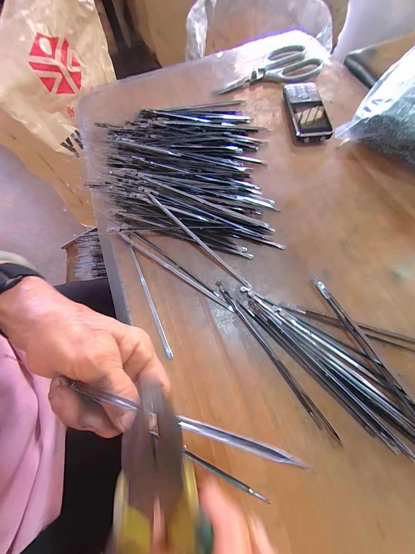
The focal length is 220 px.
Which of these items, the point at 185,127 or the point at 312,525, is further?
the point at 185,127

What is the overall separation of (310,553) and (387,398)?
5.49 inches

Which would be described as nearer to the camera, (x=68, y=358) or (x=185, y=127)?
(x=68, y=358)

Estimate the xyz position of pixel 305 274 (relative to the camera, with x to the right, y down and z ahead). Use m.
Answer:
(0.115, -0.003, 0.258)

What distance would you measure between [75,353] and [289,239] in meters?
0.251

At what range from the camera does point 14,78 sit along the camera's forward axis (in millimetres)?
476

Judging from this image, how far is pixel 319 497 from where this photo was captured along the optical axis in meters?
0.184

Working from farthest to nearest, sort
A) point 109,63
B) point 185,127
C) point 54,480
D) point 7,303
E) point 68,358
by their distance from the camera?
1. point 109,63
2. point 185,127
3. point 54,480
4. point 7,303
5. point 68,358

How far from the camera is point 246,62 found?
0.404 meters

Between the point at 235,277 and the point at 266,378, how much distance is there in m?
0.111

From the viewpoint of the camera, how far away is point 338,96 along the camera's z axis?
375 mm

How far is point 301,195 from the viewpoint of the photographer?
11.96 inches

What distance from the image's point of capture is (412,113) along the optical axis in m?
0.260

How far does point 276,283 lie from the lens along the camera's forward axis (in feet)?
0.844

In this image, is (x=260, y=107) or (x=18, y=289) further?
(x=260, y=107)

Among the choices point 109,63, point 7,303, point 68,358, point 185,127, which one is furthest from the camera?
point 109,63

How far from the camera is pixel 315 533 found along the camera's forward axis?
17.8 cm

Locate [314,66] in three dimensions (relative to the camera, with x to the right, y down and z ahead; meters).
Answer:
(0.188, -0.371, 0.387)

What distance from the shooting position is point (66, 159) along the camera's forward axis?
2.054ft

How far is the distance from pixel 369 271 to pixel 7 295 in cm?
35.8

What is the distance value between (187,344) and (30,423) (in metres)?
0.178

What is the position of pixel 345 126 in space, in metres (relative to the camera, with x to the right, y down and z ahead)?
(0.184, -0.199, 0.292)

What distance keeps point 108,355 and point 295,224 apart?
256 mm
